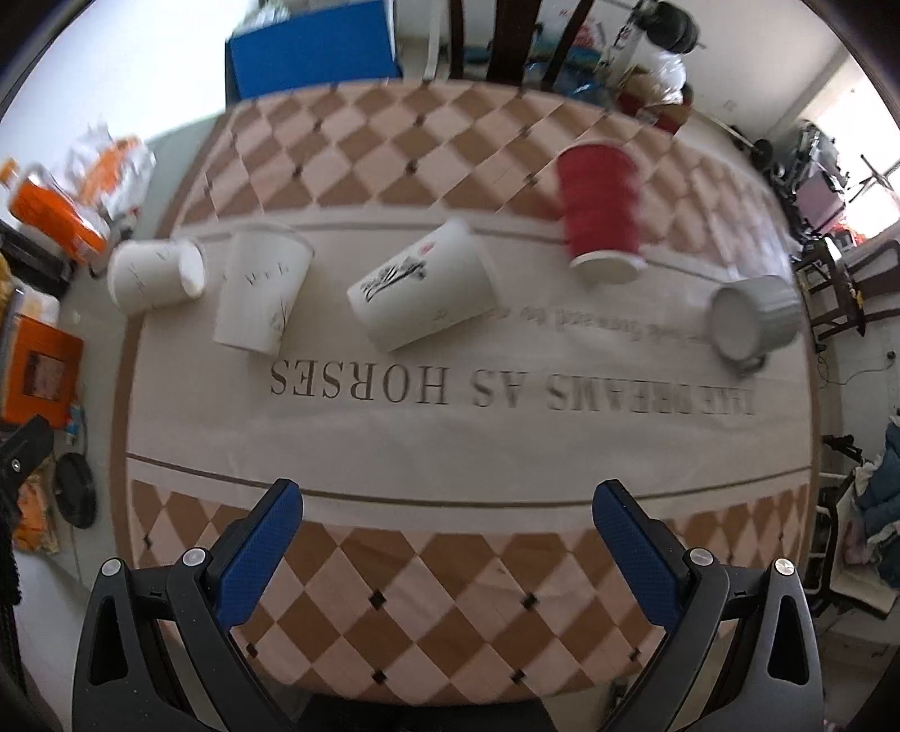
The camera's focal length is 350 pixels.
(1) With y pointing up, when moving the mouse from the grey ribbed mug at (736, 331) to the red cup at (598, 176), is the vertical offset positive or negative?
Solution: positive
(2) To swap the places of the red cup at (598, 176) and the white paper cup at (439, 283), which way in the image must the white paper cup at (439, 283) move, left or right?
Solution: right
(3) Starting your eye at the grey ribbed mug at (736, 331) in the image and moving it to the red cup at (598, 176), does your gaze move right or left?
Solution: left
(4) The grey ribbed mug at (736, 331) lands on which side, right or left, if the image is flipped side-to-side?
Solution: left
